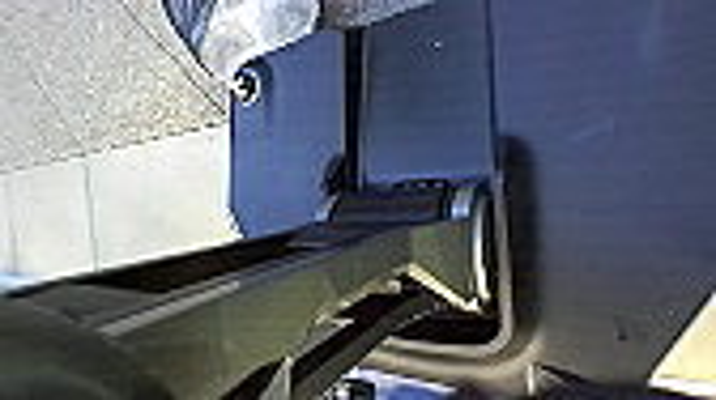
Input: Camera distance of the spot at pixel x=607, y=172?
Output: Approx. 354mm.
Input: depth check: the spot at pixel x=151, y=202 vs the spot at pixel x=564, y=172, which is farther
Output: The spot at pixel x=151, y=202.
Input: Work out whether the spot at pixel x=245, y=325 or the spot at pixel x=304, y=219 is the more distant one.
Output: The spot at pixel x=304, y=219.
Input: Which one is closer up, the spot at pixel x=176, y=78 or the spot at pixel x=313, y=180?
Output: The spot at pixel x=313, y=180.
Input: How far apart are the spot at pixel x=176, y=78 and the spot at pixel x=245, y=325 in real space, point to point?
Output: Approx. 1142mm.
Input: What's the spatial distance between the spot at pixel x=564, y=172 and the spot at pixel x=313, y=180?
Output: Approx. 308mm.
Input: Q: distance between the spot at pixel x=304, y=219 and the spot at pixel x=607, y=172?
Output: Approx. 358mm.
